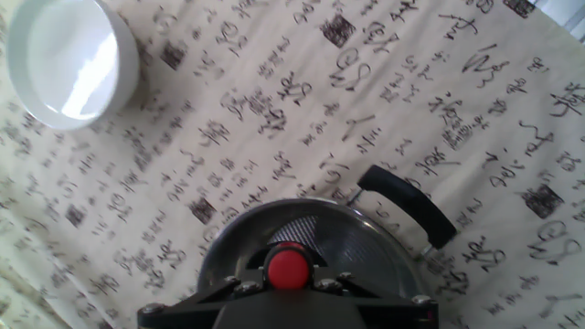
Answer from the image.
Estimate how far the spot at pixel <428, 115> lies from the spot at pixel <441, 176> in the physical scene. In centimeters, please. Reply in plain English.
The real-world distance between the spot at pixel <441, 176> and the spot at pixel <428, 115> is approximately 7.5 centimeters.

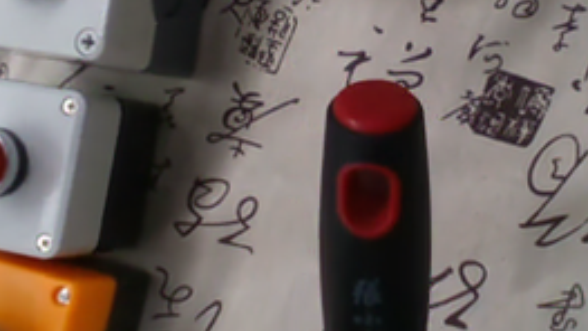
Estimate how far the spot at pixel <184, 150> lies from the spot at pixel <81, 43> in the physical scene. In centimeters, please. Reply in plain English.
The real-world distance between the spot at pixel <81, 43> and the spot at pixel <184, 150> is approximately 9.0 centimeters.

